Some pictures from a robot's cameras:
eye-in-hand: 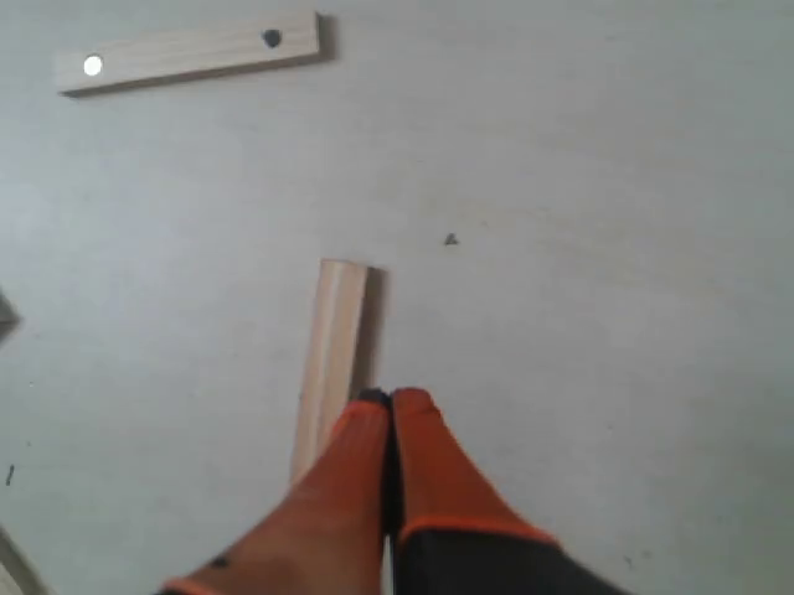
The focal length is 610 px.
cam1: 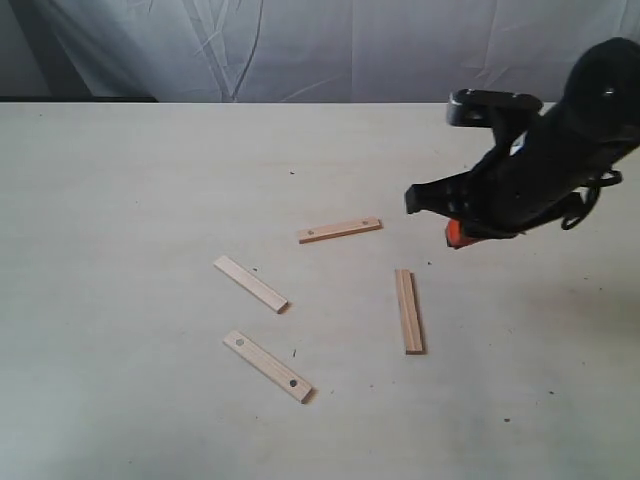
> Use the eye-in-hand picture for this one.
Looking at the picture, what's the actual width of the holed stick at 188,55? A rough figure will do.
0.02 m
